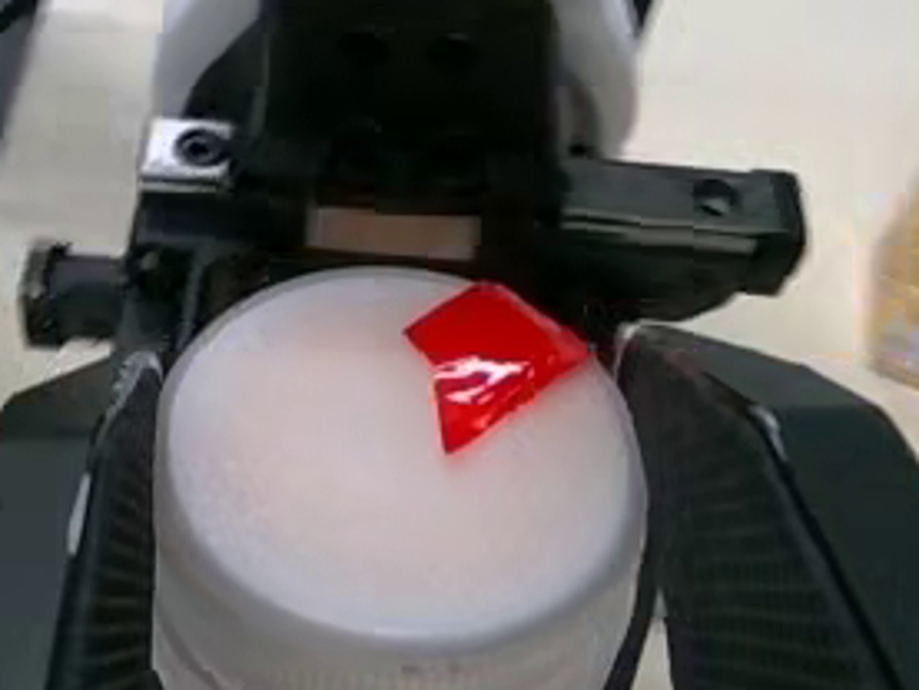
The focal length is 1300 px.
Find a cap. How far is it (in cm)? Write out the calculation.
Position in the image: (389, 621)
Opposite edges: (162, 542), (643, 552)
Apparent span = √((643 - 162)² + (552 - 542)²) = 481 px
Physical span ≈ 3.6 cm
Distance = focal length · physical span / apparent span = 1300 · 3.6 / 481 = 9.7 cm
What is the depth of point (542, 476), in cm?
9.8
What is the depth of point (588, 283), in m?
0.145
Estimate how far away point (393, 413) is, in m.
0.102
